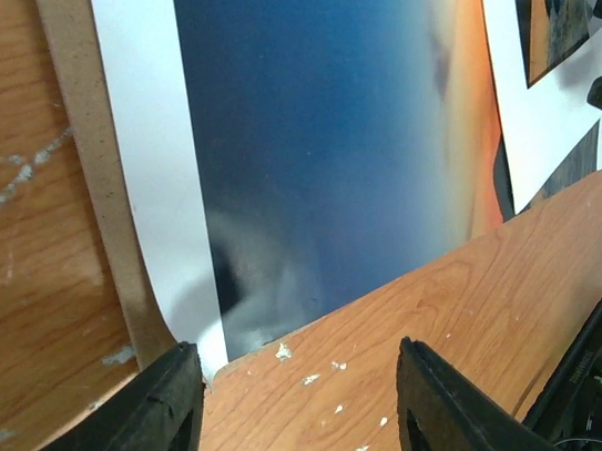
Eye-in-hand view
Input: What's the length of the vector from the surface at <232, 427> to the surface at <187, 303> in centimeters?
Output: 4.3
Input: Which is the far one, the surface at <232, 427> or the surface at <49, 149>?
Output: surface at <232, 427>
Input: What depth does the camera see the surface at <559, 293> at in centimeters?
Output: 27.7
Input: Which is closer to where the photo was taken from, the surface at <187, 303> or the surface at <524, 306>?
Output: surface at <187, 303>
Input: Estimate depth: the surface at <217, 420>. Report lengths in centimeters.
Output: 11.8
